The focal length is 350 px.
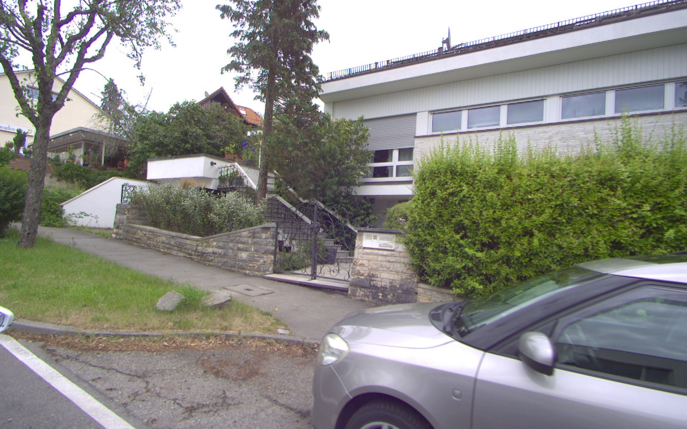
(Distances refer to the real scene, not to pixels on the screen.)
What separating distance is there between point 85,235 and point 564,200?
516 inches

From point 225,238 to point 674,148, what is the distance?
26.5 feet

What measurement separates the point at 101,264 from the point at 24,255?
109 centimetres

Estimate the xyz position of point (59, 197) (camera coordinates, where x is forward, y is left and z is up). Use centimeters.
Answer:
(1361, 1099, 99)

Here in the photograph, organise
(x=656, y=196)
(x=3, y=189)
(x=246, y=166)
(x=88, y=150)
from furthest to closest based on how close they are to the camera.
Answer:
(x=88, y=150) → (x=246, y=166) → (x=3, y=189) → (x=656, y=196)

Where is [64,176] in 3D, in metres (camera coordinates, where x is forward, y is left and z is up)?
(22.17, 17.62, 2.90)

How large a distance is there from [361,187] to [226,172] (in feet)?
19.0

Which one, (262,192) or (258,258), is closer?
(258,258)

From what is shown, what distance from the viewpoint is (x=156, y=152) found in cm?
1894

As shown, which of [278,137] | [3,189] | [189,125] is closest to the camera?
[3,189]

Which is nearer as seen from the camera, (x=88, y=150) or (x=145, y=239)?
(x=145, y=239)

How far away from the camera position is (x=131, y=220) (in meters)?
10.9

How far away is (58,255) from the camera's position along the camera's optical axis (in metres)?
6.48

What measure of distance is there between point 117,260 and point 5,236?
2.76m

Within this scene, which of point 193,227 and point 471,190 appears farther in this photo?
point 193,227

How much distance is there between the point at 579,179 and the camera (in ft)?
14.7

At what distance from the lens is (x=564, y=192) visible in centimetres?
455

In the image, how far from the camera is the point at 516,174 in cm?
499

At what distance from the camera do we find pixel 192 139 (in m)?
18.3

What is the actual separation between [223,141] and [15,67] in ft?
45.8

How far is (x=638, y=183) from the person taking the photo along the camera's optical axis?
13.4 ft

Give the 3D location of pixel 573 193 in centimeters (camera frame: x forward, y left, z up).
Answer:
(448, -290, 37)

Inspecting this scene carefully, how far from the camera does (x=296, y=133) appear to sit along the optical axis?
8.94 m
